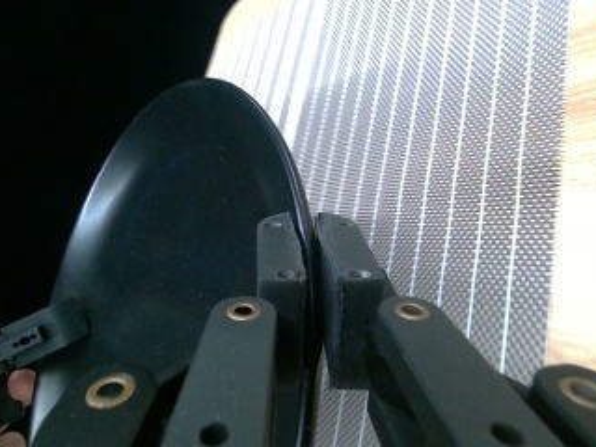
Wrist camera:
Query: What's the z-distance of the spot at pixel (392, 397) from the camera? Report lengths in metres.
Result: 0.070 metres
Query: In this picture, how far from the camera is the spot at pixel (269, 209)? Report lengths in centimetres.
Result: 13.5 centimetres
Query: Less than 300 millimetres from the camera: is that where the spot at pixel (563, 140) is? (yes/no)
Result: Yes
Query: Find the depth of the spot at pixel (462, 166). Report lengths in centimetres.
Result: 17.5 centimetres
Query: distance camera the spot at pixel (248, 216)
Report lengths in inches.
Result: 5.9 inches
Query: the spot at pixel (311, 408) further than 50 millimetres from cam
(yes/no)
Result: Yes
